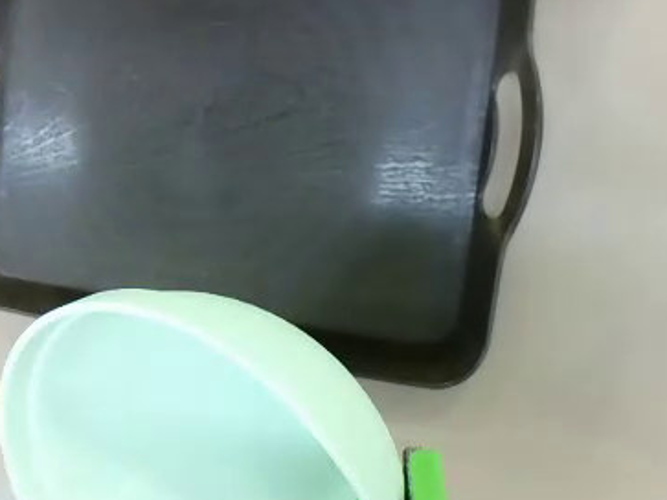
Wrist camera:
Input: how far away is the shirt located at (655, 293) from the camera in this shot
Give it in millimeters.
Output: I can't spot any shirt.
